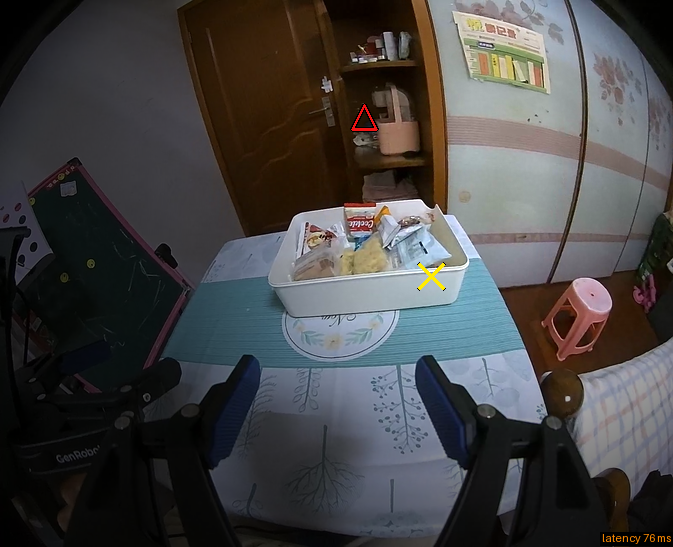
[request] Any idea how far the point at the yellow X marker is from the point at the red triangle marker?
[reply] 52.4 inches.
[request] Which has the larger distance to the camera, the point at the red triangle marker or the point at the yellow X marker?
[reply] The point at the red triangle marker.
